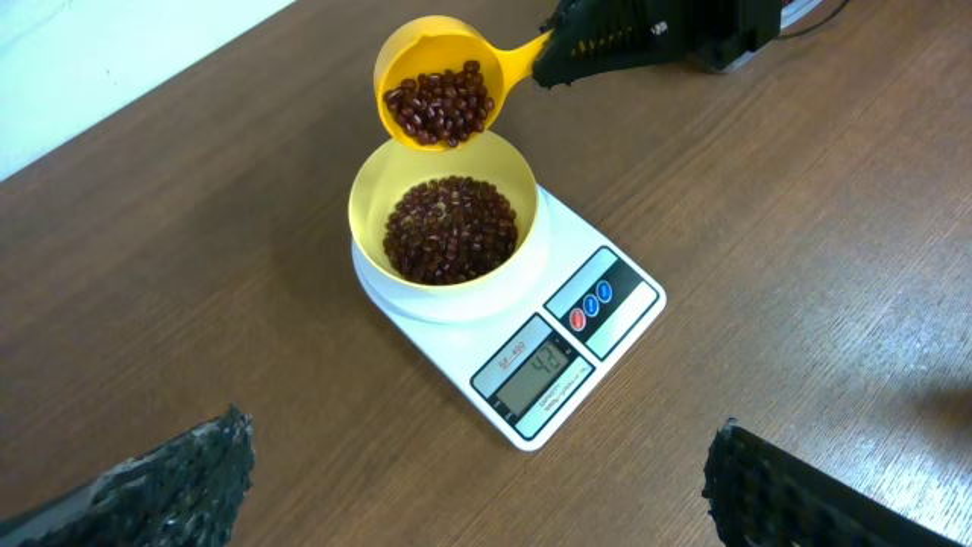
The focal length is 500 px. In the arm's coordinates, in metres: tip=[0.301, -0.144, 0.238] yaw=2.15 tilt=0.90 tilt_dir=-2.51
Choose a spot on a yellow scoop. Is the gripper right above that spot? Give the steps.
Yellow scoop: at (433, 43)
Where the gripper would land: (506, 489)
Gap right in the image ≈ -0.028 m
Gap up in the image ≈ 0.180 m
Image right, in the arm's axes = (cos(yaw), sin(yaw)) = (cos(2.15), sin(2.15)) = (-0.547, 0.837)
Image up, in the arm's axes = (-sin(yaw), cos(yaw)) = (-0.837, -0.547)
Move = gap right × image right + gap up × image up = -0.028 × (-0.547, 0.837) + 0.180 × (-0.837, -0.547) = (-0.135, -0.122) m
Target = tip + move = (0.301, -0.144) + (-0.135, -0.122) = (0.166, -0.266) m
Distance to move = √((-0.135)² + (-0.122)²) = 0.182 m
Lined up (within 0.02 m)? 0.182 ≥ 0.02, so no
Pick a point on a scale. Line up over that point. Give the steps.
Scale: at (524, 357)
Where the gripper would land: (506, 489)
Gap right in the image ≈ 0.013 m
Gap up in the image ≈ 0.081 m
Image right, in the arm's axes = (cos(yaw), sin(yaw)) = (cos(2.15), sin(2.15)) = (-0.547, 0.837)
Image up, in the arm's axes = (-sin(yaw), cos(yaw)) = (-0.837, -0.547)
Move = gap right × image right + gap up × image up = 0.013 × (-0.547, 0.837) + 0.081 × (-0.837, -0.547) = (-0.075, -0.033) m
Target = tip + move = (0.301, -0.144) + (-0.075, -0.033) = (0.226, -0.177) m
Distance to move = √((-0.075)² + (-0.033)²) = 0.082 m
Already lined up (within 0.02 m)? 0.082 ≥ 0.02, so no
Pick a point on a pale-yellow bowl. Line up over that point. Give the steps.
Pale-yellow bowl: at (400, 167)
Where the gripper would land: (506, 489)
Gap right in the image ≈ -0.072 m
Gap up in the image ≈ 0.204 m
Image right, in the arm's axes = (cos(yaw), sin(yaw)) = (cos(2.15), sin(2.15)) = (-0.547, 0.837)
Image up, in the arm's axes = (-sin(yaw), cos(yaw)) = (-0.837, -0.547)
Move = gap right × image right + gap up × image up = -0.072 × (-0.547, 0.837) + 0.204 × (-0.837, -0.547) = (-0.131, -0.172) m
Target = tip + move = (0.301, -0.144) + (-0.131, -0.172) = (0.170, -0.316) m
Distance to move = √((-0.131)² + (-0.172)²) = 0.216 m
Already lined up (within 0.02 m)? 0.216 ≥ 0.02, so no
